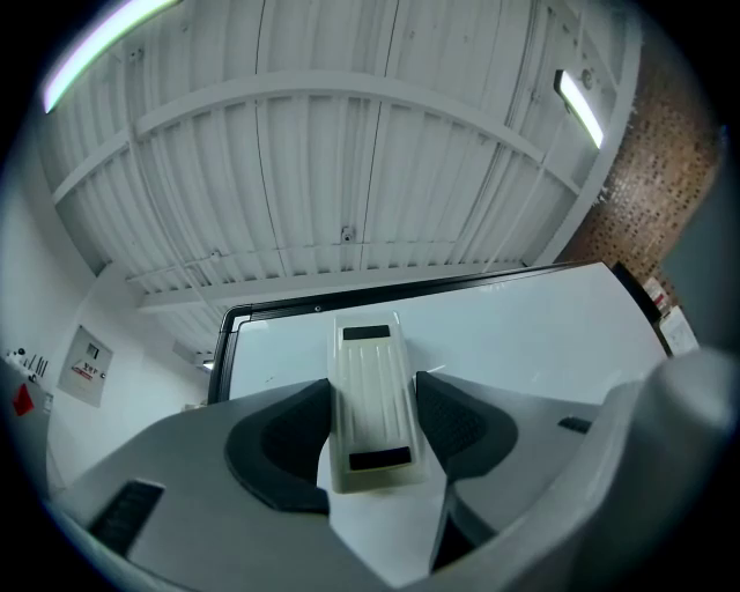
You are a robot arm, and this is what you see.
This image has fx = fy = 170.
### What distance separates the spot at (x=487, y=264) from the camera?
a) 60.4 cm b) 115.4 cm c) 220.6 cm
c)

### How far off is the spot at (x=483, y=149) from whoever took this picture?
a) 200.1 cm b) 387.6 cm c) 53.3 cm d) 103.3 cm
d)

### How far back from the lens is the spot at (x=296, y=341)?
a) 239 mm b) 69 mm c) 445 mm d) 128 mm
d)

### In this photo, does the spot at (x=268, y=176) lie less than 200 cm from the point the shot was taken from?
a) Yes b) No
a)

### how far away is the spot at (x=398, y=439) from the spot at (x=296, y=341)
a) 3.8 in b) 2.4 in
a)

